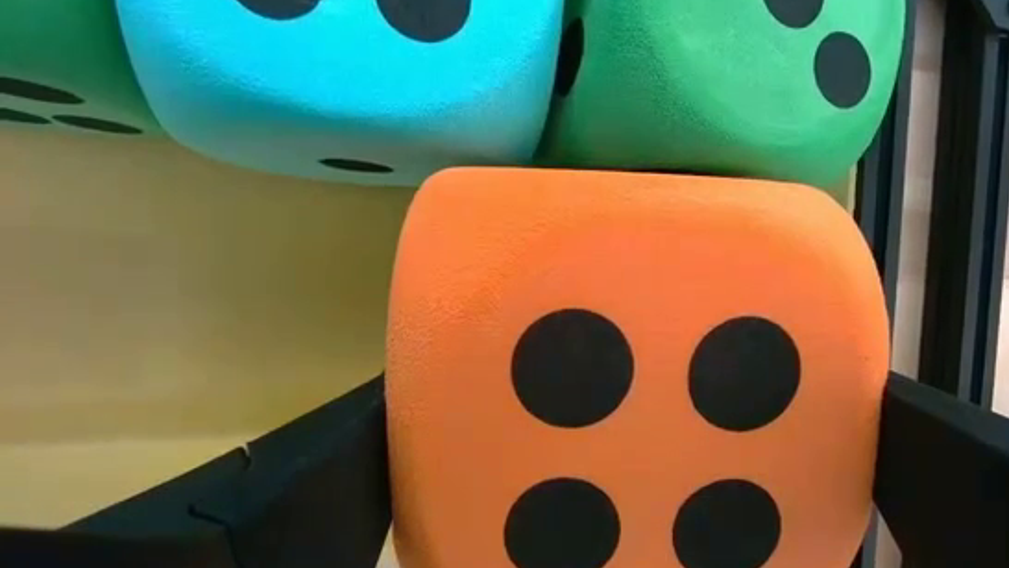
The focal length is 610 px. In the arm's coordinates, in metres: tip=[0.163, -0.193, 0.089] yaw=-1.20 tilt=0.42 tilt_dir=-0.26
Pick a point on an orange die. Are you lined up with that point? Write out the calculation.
Orange die: at (636, 398)
Spot straight below the gripper: (646, 401)
Gap right in the image ≈ -0.009 m
Gap up in the image ≈ 0.005 m
Image right, in the arm's axes = (cos(yaw), sin(yaw)) = (cos(-1.20), sin(-1.20)) = (0.362, -0.932)
Image up, in the arm's axes = (-sin(yaw), cos(yaw)) = (0.932, 0.362)
Move = gap right · image right + gap up · image up = -0.009 · (0.362, -0.932) + 0.005 · (0.932, 0.362) = (0.001, 0.010) m
New position = tip + move = (0.163, -0.193) + (0.001, 0.010) = (0.164, -0.183) m
Length of the move = √(0.001² + 0.010²) = 0.010 m
Lined up (within 0.02 m)? 0.010 < 0.02, so yes
